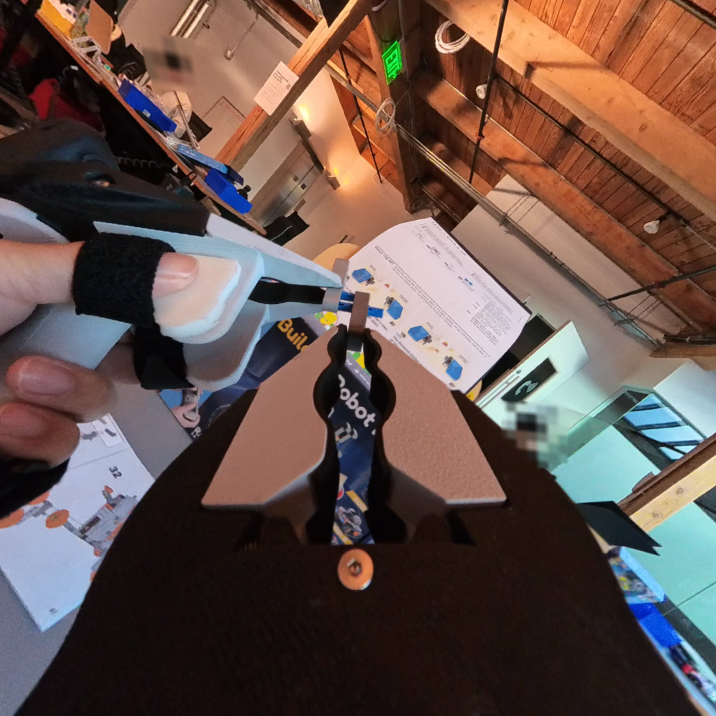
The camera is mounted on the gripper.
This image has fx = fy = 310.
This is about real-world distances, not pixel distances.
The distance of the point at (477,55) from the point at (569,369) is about 3.7m.
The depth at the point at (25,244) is 0.1m.
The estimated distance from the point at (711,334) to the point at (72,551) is 4.9m.
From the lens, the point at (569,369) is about 4.0m away.
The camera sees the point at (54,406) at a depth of 0.1m.
